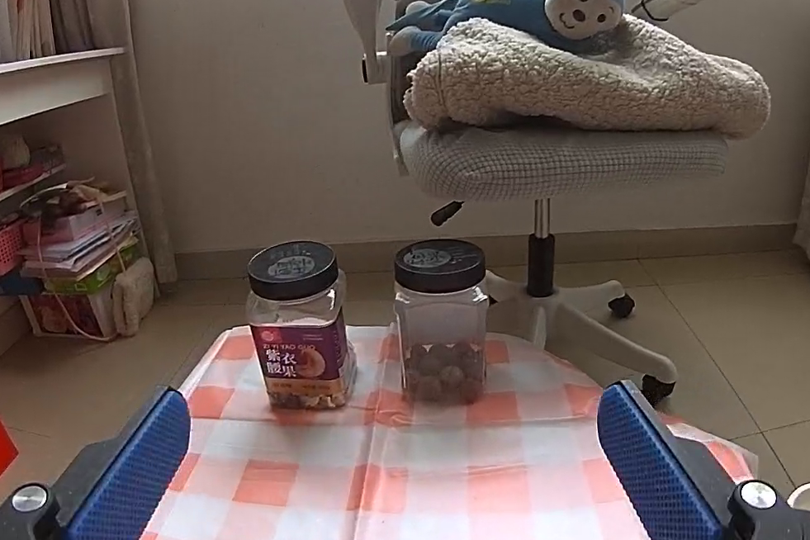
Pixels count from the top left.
If every pixel's x is replaced by image width minus x, does the purple label at (302, 338) then sit to the right or left of the grey office chair at (528, 148)?
Answer: Right.
The gripper is over the grey office chair at (528, 148) and must go to the purple label at (302, 338). Which way across the image should it move, right or left?
Answer: Left.
